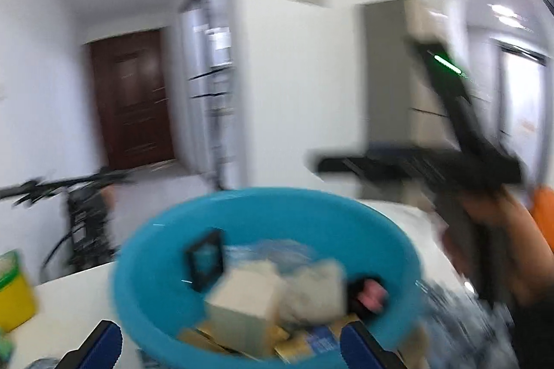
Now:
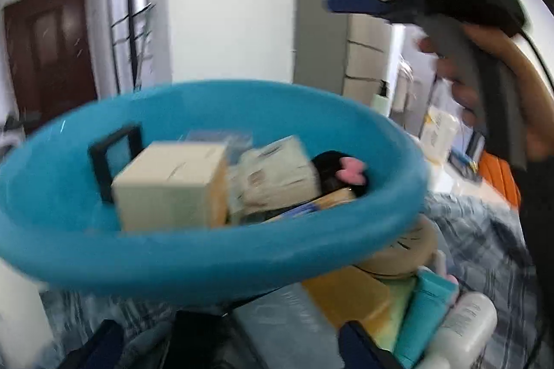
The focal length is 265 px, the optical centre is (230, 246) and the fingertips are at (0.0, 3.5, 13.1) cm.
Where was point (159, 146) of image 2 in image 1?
[236, 270]
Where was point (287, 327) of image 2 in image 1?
out of view
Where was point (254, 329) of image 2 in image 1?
out of view
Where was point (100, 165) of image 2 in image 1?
[188, 261]
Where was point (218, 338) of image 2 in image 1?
out of view
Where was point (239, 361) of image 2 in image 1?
out of view
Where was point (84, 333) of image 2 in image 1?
out of view
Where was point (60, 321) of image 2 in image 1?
out of view
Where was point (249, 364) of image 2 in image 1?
out of view
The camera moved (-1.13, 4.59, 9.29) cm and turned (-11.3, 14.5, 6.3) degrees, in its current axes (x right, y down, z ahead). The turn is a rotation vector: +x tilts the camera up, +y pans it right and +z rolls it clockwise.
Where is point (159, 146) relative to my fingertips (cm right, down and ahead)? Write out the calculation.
Match in image 1: (236, 270)
Lens distortion: too large to triangulate
Estimated depth ≈ 17.1 cm
Right of the camera ≈ -5.0 cm
Down from the camera ≈ -7.0 cm
Offset = (right, down, depth) − fingertips = (-5.0, -7.0, 17.1) − (0.0, 3.5, 13.1) = (-5.0, -10.5, 4.0) cm
Would closing now pinch that exact spot? no
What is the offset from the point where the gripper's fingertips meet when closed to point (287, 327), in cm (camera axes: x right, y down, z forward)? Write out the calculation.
Match in image 1: out of view, so can't triangulate
Estimated depth ≈ 14.3 cm
Right of the camera ≈ 3.2 cm
Down from the camera ≈ 4.6 cm
Offset = (right, down, depth) − fingertips = (3.2, 4.6, 14.3) − (0.0, 3.5, 13.1) = (3.2, 1.1, 1.2) cm
Would closing now pinch that exact spot? maybe
